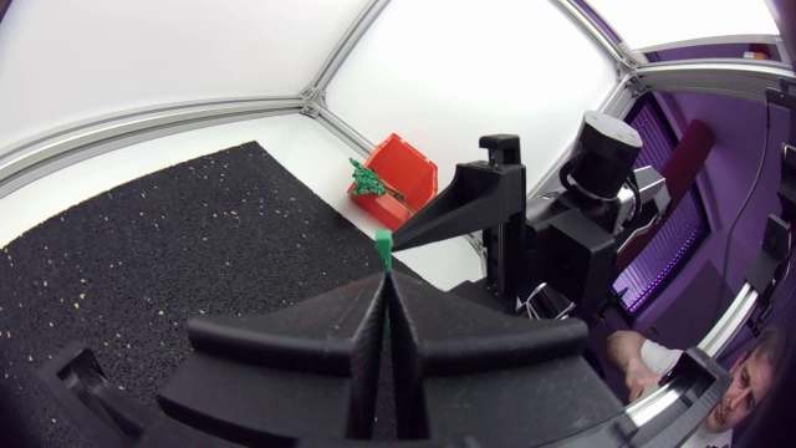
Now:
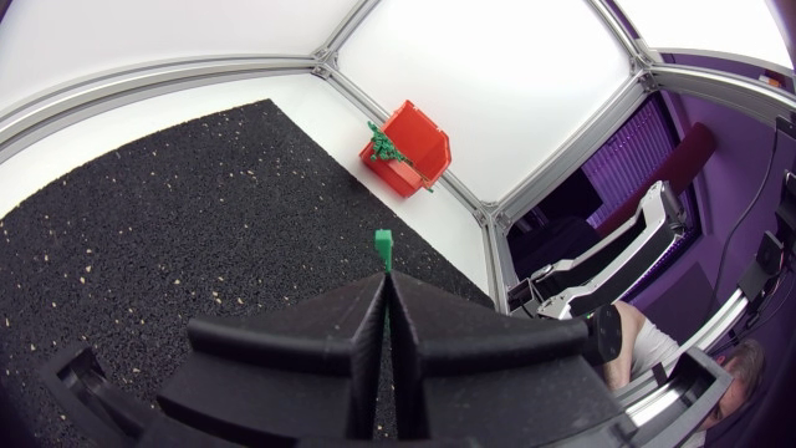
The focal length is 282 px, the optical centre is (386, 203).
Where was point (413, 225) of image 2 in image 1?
[402, 258]
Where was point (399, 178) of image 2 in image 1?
[386, 212]
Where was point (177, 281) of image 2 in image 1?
[161, 312]
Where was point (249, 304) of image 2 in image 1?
hidden
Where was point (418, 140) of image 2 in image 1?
[406, 172]
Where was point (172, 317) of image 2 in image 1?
[155, 344]
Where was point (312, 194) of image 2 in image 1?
[295, 232]
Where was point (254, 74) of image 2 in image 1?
[241, 116]
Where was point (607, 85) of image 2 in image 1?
[595, 95]
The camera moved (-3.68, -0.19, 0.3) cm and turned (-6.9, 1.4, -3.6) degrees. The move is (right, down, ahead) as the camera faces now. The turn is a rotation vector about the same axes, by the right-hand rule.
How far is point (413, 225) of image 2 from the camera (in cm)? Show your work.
Match in image 1: (402, 258)
Lens distortion: small
Without the rotation = (402, 258) rotated by (6.9, -1.4, 3.6) degrees = (393, 224)
Disparity in x = 393 − 413 = -20 px
Pixels from centre = 393 − 386 = 7 px
Depth = (focal length × move right − pixels from centre × move ahead) ÷ disparity = (282 × (-3.68) − 7 × 0.3) ÷ (-20) = (-1037.76 − 2.1) ÷ (-20) = -1039.86 ÷ (-20) = 52.0 cm
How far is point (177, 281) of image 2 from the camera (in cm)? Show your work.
Match in image 1: (161, 312)
Lens distortion: too large to triangulate
Depth ≈ 17.5 cm
